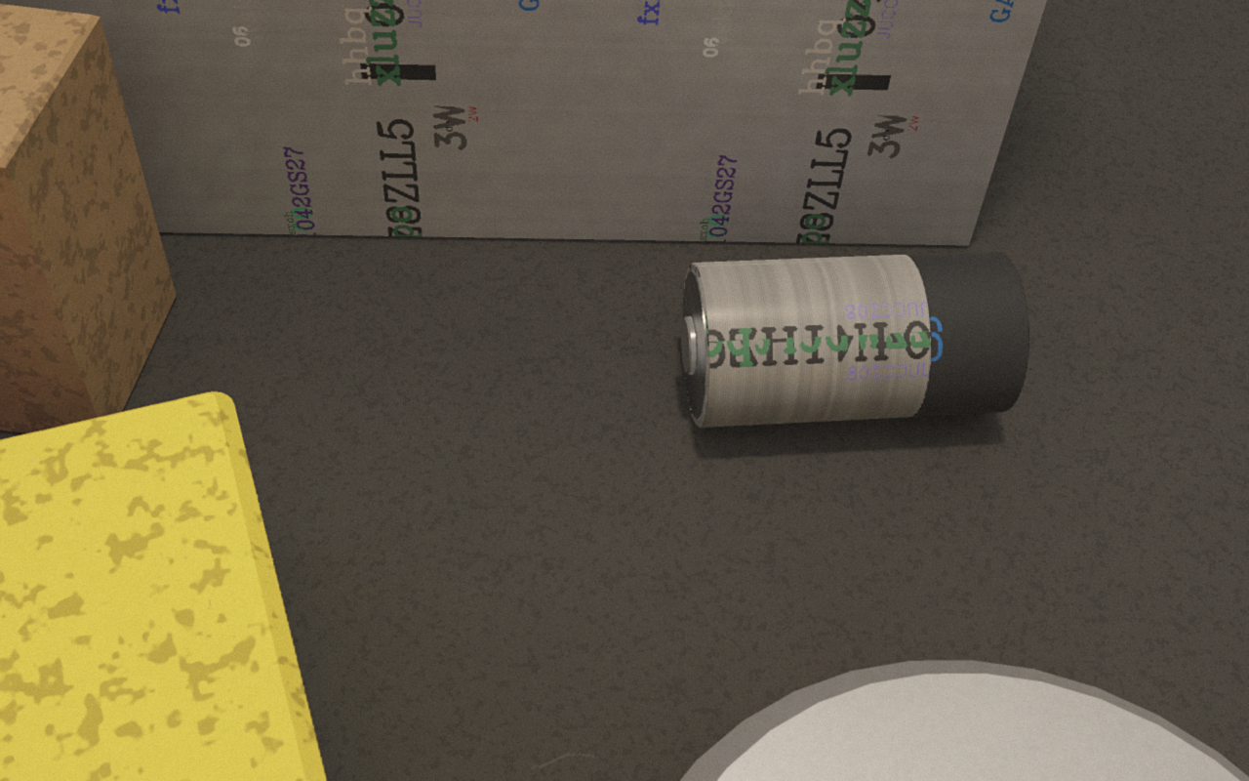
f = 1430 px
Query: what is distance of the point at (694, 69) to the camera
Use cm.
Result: Maybe 22.9 cm.
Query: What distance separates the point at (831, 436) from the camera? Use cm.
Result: 23.1 cm from the camera.
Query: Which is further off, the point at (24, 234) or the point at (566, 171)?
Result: Looks like the point at (566, 171).
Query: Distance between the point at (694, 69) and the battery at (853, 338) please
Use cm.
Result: About 5.2 cm apart.
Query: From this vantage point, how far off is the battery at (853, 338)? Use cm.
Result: The camera is 21.4 cm from the battery at (853, 338).
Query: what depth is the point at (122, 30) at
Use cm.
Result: 22.1 cm, roughly.
